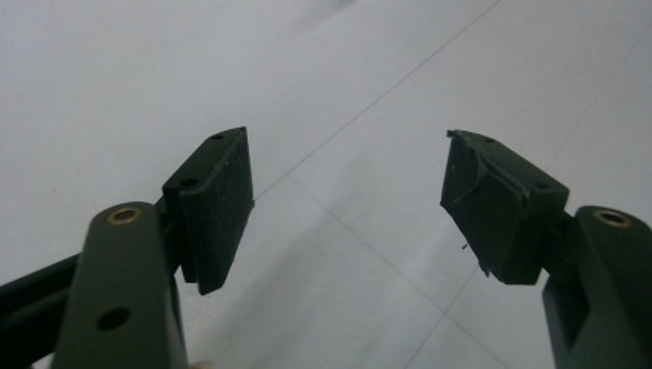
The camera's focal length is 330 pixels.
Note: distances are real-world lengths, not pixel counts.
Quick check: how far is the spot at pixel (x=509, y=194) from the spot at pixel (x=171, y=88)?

About 17.9 centimetres

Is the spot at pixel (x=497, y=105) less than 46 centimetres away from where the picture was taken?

Yes

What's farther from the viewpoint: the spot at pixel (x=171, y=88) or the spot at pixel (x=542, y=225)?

The spot at pixel (x=171, y=88)

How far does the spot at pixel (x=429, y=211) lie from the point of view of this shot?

About 15.5 centimetres

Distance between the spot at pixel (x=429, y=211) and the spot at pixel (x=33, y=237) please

About 17.3 centimetres

